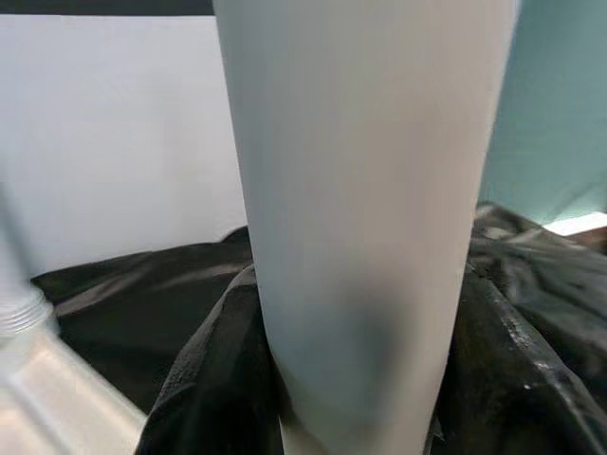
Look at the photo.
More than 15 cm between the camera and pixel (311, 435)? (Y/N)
N
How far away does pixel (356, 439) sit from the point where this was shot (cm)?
7
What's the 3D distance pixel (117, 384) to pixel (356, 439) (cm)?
36
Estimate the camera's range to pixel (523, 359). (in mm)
56
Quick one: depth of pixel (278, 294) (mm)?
61
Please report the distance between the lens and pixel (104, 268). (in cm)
51
